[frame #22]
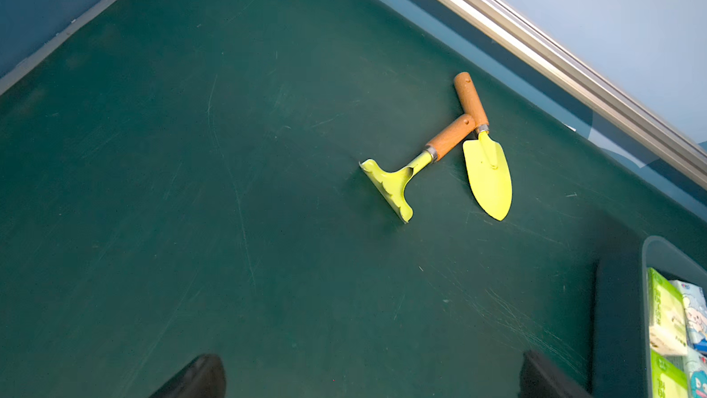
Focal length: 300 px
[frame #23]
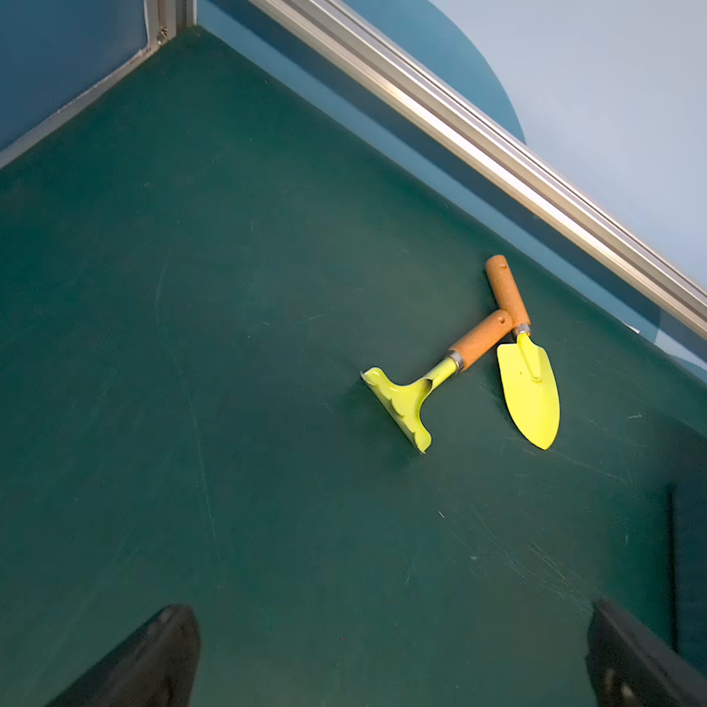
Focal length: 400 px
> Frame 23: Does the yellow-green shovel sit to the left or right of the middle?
right
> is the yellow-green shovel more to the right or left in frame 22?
right
